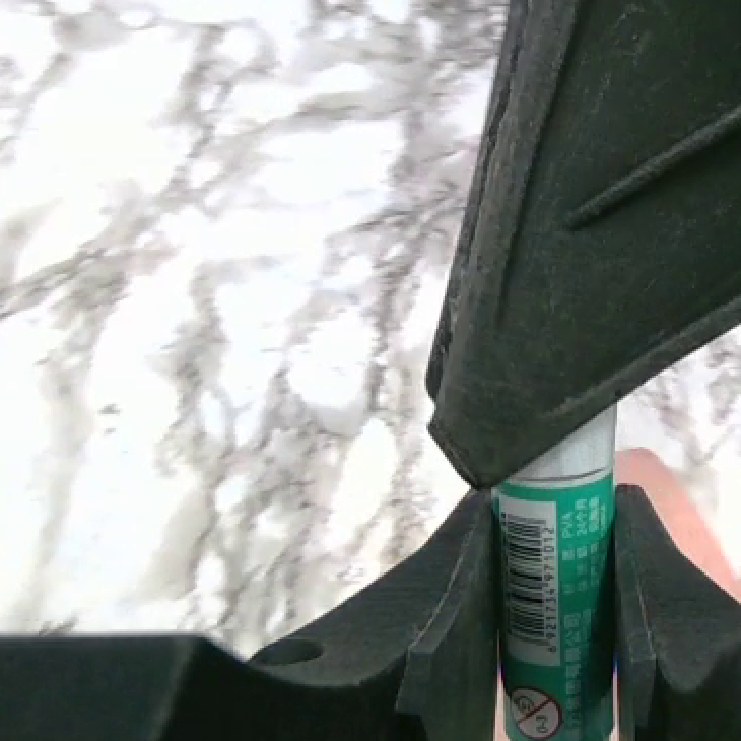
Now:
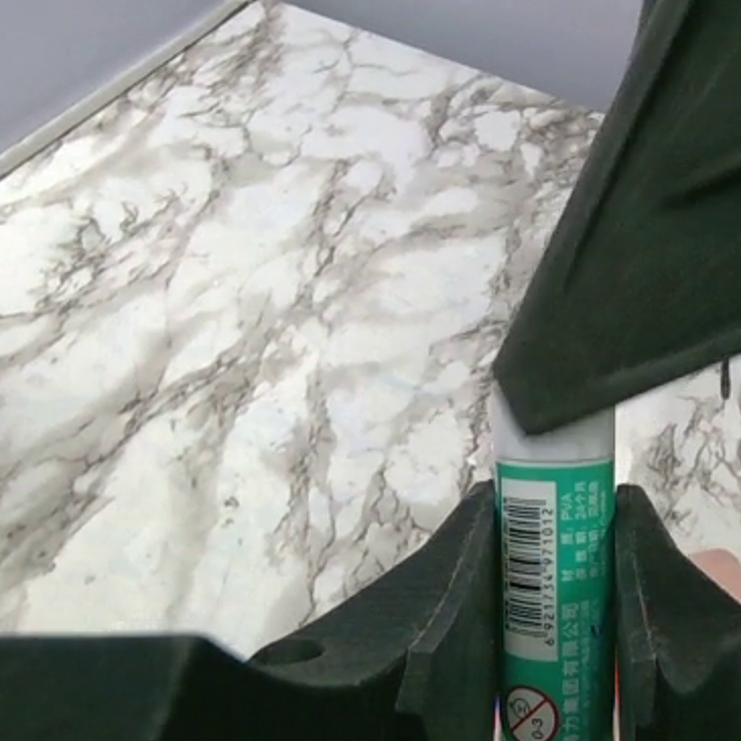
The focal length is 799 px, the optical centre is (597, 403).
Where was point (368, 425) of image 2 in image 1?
[263, 323]
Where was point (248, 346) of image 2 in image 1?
[117, 235]
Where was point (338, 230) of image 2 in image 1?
[213, 106]
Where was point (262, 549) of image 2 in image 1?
[151, 459]
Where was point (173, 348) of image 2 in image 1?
[23, 237]
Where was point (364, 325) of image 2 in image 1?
[252, 214]
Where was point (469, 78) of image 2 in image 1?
out of view
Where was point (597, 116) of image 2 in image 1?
out of view
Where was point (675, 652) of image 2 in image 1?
on the gripper
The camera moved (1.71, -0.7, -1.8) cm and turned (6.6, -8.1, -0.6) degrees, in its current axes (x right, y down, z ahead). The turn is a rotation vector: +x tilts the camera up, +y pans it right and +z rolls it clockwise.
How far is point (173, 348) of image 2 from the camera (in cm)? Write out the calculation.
Same point in image 1: (23, 237)
Lens distortion: too large to triangulate
Depth ~ 48.9 cm
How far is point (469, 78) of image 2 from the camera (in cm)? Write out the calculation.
Same point in image 1: out of view, so can't triangulate
Depth ~ 70.6 cm
